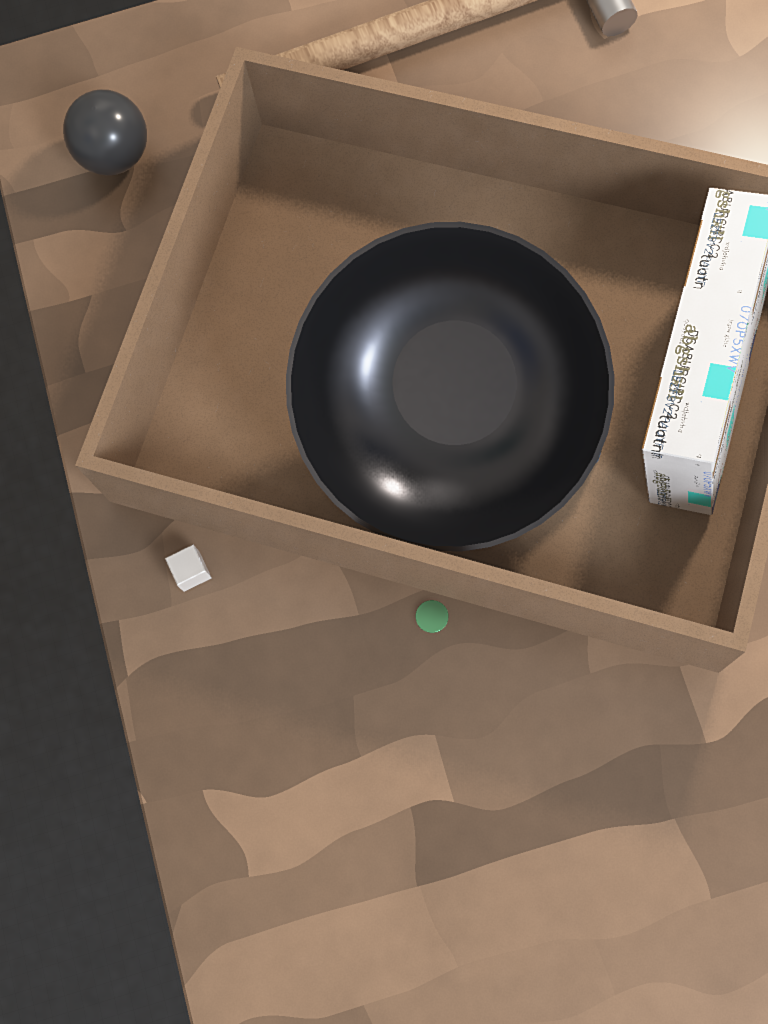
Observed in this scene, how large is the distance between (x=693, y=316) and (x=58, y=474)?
109.9cm

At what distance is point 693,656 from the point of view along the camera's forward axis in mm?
727

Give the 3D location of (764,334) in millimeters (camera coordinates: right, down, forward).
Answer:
(248, -116, 805)

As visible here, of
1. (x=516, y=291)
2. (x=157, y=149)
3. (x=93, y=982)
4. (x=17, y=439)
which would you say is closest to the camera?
(x=516, y=291)

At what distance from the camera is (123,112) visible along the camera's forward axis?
82.9 centimetres

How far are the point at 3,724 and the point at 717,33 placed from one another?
1.145 m

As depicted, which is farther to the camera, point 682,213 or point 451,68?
point 451,68

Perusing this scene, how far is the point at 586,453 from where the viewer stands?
28.04 inches

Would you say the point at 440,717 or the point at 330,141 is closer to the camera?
the point at 440,717

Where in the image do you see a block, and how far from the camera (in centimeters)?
[188, 568], 76.9 centimeters

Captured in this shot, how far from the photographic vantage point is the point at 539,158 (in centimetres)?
81.1

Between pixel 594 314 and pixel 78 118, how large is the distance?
38.3 cm

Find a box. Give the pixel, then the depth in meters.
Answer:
(708,353), 0.704 meters

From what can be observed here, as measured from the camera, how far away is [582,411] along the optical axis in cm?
72.3

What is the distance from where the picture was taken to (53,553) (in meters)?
1.597

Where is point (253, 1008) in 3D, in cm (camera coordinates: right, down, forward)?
(-7.5, 28.7, 71.3)

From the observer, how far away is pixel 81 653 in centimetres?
155.8

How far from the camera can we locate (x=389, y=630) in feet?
2.525

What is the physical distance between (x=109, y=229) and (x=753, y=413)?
455mm
